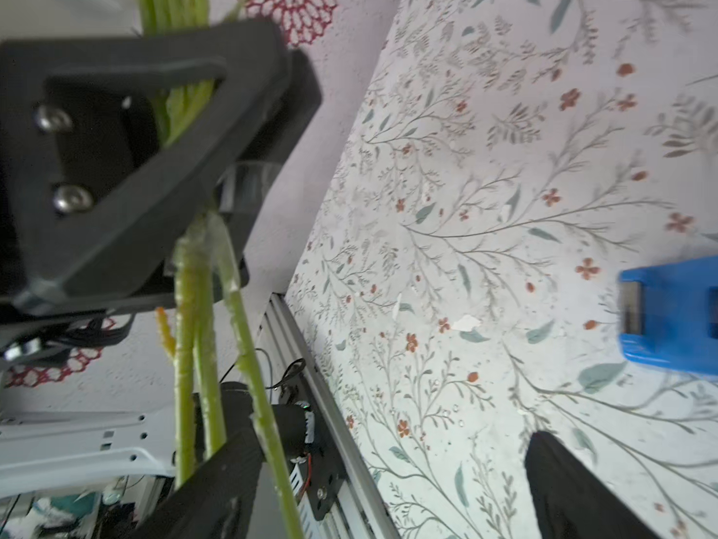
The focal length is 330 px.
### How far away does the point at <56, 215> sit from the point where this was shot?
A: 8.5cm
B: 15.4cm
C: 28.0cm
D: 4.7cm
A: 8.5cm

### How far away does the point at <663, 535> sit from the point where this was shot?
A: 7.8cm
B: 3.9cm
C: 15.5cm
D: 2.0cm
C: 15.5cm

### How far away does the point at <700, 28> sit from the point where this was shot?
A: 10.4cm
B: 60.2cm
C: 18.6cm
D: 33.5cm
C: 18.6cm

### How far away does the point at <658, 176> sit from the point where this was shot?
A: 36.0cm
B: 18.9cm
B: 18.9cm

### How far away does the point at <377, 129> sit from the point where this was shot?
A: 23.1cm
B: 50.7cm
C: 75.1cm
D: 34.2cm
B: 50.7cm

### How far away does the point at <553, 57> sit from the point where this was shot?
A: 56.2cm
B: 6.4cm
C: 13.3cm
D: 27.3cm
D: 27.3cm

